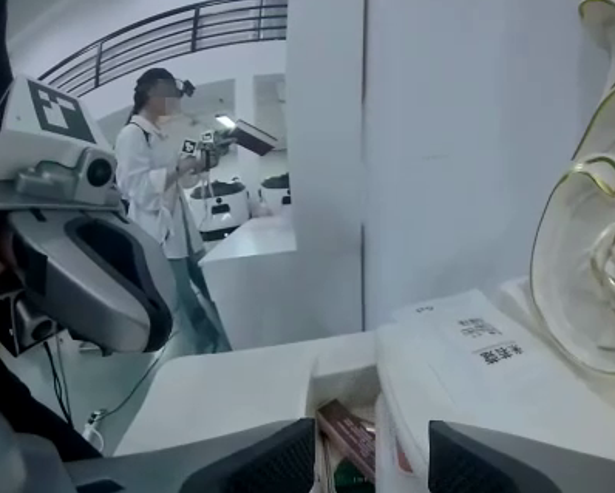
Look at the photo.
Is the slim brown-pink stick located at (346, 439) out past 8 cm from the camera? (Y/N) Y
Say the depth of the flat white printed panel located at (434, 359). 12.9 cm
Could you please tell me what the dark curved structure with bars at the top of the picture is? A railing
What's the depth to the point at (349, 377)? 16.6 cm
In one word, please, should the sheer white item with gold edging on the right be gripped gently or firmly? Gently
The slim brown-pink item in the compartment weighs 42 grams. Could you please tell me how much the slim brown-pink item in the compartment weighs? It weighs 42 grams.
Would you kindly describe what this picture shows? Two dark gripper jaws reach over a white surface with an open compartment holding small items, beside a white printed item and a sheer gold-edged one, while a person in a white shirt and dark cap stands in the background holding a device.
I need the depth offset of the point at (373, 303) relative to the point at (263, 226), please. -62.9 cm
